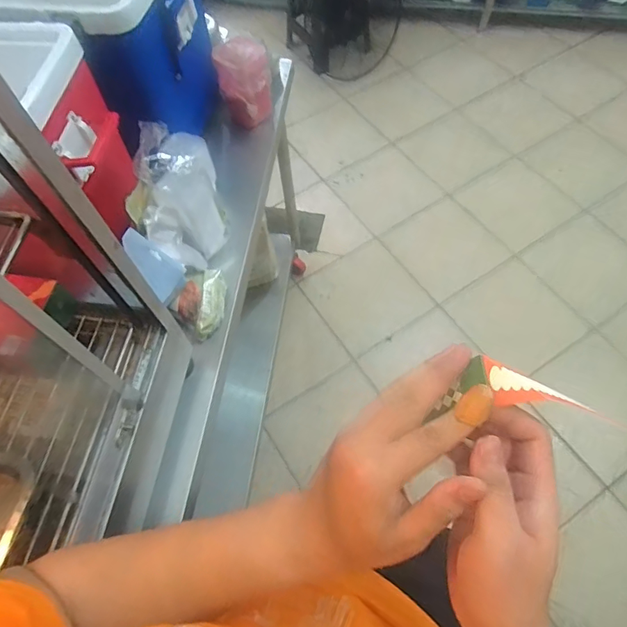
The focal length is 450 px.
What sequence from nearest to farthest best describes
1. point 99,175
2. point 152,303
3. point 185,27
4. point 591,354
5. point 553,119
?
1. point 152,303
2. point 99,175
3. point 185,27
4. point 591,354
5. point 553,119

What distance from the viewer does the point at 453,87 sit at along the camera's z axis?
229.7 centimetres

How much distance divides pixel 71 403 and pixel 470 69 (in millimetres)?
2482

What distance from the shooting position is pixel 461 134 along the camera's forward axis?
2.32 meters

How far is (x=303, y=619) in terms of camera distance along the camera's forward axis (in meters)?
0.38

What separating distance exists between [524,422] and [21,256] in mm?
618

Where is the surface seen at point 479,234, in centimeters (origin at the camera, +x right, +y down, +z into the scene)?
(67.0, -31.7, 182.8)

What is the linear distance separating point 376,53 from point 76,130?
2067mm

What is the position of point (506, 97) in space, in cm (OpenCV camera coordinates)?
(95.5, -106.9, 224.8)

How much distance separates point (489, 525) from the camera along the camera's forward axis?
26.4 cm

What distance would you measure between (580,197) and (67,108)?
2.19m

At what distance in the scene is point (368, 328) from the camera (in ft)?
5.84

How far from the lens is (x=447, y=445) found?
28.6 cm

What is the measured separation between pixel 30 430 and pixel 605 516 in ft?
5.04

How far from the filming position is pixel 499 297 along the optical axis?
5.427ft

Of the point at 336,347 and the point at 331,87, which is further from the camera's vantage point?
the point at 331,87

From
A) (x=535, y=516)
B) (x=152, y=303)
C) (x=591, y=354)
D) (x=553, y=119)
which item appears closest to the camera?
(x=535, y=516)

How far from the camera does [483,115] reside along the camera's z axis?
2286mm

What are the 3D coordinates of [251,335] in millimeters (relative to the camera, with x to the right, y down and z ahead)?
(-201, 71, 1480)

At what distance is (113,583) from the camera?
0.35 m

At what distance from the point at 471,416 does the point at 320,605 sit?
0.779 feet

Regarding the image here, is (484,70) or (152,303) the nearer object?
(152,303)
